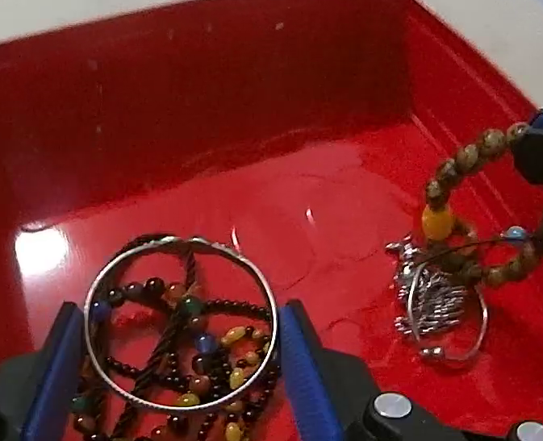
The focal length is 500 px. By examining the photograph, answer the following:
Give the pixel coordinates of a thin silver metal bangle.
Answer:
(181,324)

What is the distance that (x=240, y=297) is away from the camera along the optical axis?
0.207m

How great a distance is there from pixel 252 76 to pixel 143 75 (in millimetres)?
62

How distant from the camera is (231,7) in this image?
23.2cm

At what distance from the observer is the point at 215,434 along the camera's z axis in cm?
17.0

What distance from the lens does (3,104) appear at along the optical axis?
20.6 cm

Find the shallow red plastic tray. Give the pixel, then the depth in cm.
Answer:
[101,121], 24.1 cm

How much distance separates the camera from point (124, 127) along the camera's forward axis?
247mm

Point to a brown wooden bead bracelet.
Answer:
(488, 218)

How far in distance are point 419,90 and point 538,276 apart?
0.411 feet

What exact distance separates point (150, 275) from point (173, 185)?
0.052 metres

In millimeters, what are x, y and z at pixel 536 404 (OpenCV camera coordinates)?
(122, 83, 190)

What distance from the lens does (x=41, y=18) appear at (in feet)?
1.038

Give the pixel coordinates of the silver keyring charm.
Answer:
[440,306]

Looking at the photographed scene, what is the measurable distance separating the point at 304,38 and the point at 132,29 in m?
0.097

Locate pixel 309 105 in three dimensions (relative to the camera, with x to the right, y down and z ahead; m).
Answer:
(0.023, -0.066, 0.279)

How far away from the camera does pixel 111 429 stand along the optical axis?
0.163 metres

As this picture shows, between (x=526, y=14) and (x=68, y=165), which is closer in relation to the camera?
(x=68, y=165)

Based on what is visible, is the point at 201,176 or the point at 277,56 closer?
the point at 201,176

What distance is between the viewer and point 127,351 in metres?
0.184

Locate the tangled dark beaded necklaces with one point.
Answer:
[181,379]

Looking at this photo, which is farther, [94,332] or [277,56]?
[277,56]
